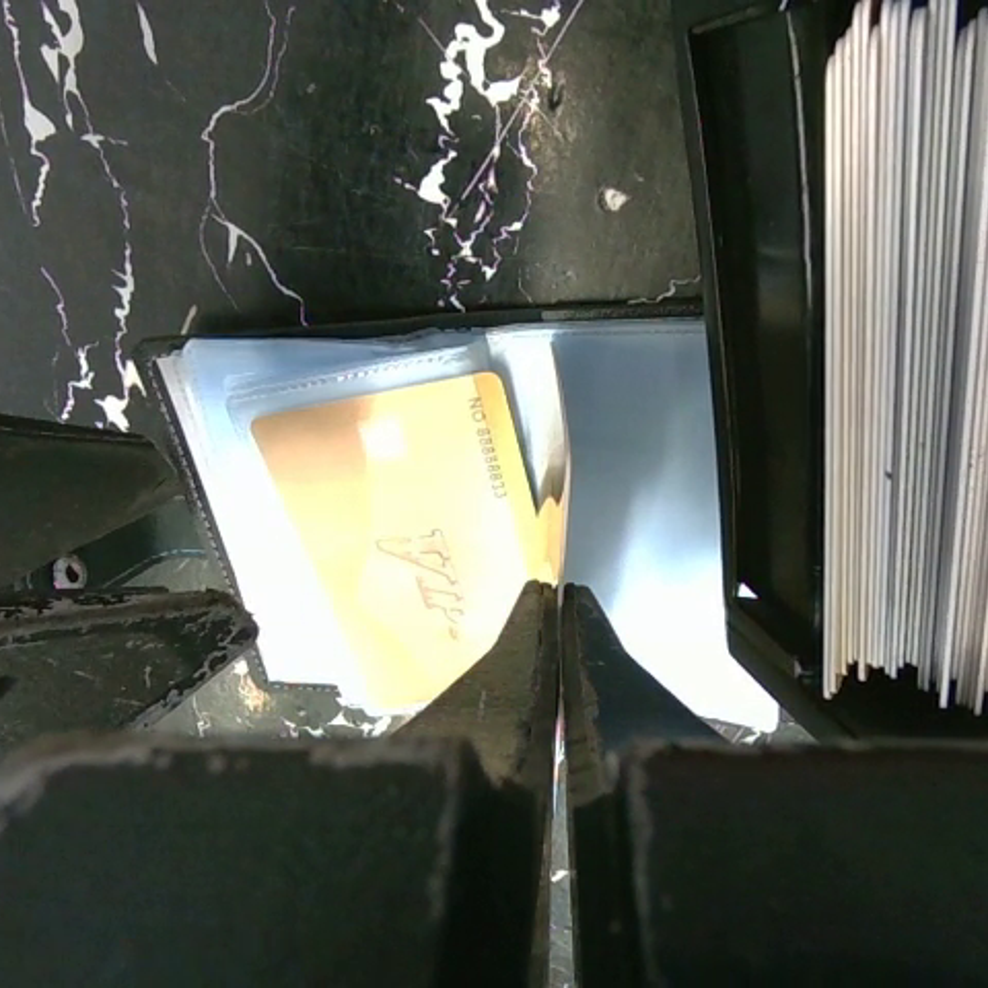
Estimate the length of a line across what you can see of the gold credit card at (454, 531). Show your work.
True span ≈ 5.3 cm
Edge pixels: (315, 567), (534, 511)
Span in pixels = √((534 - 315)² + (567 - 511)²) = 226 px
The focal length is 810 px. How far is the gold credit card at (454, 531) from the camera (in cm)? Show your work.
Depth = focal length × true span / span in pixels = 810 × 5.3 / 226 = 19.0 cm
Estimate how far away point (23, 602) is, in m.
0.111
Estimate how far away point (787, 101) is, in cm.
9.8
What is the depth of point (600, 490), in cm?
17.7
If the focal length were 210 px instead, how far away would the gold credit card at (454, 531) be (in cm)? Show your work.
Depth = focal length × true span / span in pixels = 210 × 5.3 / 226 = 4.9 cm
